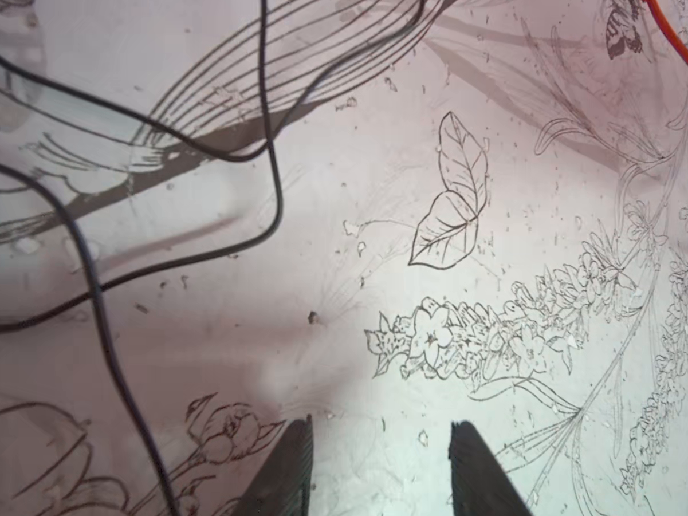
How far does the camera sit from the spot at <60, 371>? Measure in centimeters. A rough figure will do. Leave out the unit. 9
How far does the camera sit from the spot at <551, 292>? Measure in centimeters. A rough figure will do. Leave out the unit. 17
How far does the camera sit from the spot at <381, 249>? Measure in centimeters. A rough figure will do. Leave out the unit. 13
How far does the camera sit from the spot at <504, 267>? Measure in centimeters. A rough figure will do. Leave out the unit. 16
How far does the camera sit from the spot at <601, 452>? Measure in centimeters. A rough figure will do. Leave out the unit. 18
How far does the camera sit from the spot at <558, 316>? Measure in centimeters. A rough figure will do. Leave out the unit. 17
